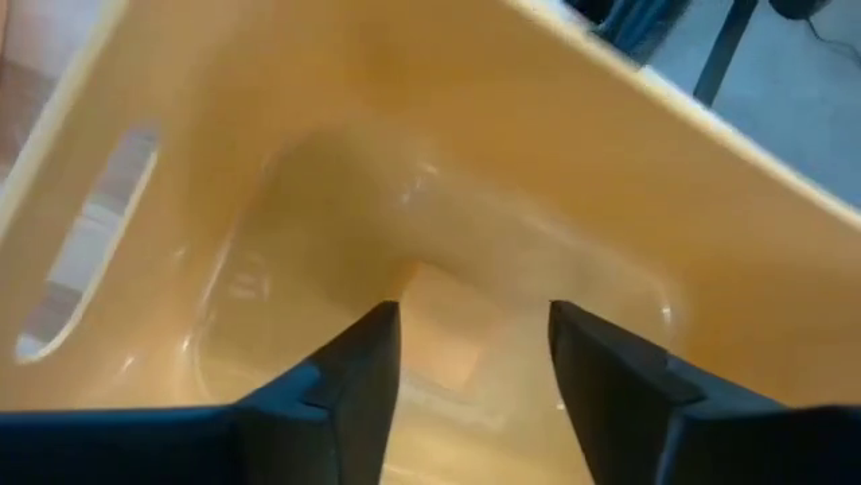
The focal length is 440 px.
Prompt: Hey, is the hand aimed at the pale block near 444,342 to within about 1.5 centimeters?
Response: No.

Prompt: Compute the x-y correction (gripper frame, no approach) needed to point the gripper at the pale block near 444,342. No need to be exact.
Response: 1 centimeter to the left, 3 centimeters down.

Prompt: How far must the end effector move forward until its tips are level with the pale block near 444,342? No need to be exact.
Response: 4 centimeters.

